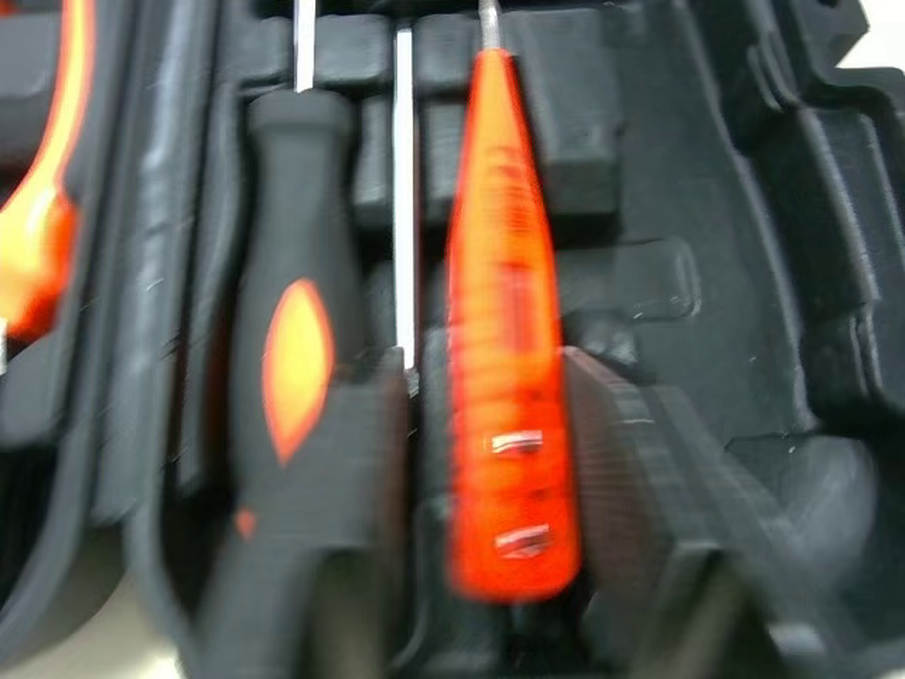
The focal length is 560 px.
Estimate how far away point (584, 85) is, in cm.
11.9
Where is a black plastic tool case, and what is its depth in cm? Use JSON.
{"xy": [724, 169], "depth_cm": 13.1}
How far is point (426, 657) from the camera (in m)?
0.08
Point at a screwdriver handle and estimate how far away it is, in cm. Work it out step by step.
Position in the image: (300, 311)
Endpoints: (241, 284), (361, 293)
Apparent size = √((361 − 241)² + (293 − 284)²) = 120 px
Real size ≈ 2.4 cm
Depth = focal length × real size / apparent size = 560 × 2.4 / 120 = 11.2 cm
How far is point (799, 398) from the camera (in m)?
0.12
